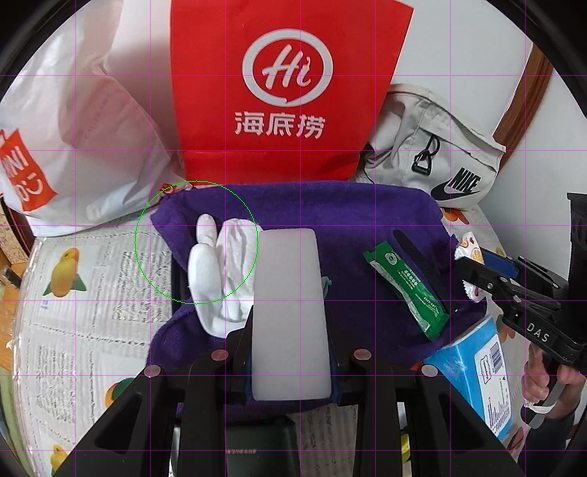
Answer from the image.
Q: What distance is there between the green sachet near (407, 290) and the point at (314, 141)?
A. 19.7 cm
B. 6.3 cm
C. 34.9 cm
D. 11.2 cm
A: A. 19.7 cm
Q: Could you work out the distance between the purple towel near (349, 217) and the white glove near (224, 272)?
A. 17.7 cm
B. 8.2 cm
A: A. 17.7 cm
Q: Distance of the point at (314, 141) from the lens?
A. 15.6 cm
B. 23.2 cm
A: B. 23.2 cm
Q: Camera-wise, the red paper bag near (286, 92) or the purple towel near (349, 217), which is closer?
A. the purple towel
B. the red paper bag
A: B. the red paper bag
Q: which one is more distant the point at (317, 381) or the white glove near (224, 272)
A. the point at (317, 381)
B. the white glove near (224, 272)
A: B. the white glove near (224, 272)
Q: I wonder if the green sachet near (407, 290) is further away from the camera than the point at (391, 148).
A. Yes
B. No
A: B. No
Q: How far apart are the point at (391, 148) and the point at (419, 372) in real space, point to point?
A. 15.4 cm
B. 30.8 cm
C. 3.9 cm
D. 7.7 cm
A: B. 30.8 cm
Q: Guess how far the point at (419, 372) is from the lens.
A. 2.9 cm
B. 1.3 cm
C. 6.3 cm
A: C. 6.3 cm
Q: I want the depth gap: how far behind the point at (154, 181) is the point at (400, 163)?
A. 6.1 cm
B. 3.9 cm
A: A. 6.1 cm
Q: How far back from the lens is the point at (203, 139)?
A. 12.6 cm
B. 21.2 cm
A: B. 21.2 cm
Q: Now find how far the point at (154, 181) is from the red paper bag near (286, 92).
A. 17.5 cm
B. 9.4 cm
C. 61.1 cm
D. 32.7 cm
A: A. 17.5 cm
